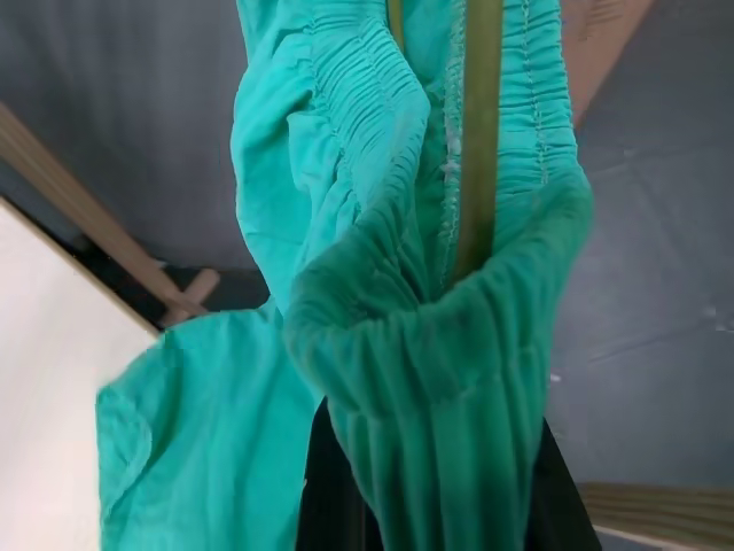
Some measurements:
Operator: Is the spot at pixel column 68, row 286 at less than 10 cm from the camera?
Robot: No
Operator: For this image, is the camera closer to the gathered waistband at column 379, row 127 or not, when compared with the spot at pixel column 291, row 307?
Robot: No
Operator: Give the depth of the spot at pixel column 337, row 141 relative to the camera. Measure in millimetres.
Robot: Approximately 125 mm
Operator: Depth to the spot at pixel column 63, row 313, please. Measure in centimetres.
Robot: Approximately 31.5 cm
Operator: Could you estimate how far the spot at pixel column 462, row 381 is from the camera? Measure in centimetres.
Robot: Approximately 6.2 cm
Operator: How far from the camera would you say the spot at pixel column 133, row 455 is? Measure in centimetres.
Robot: Approximately 26.8 cm
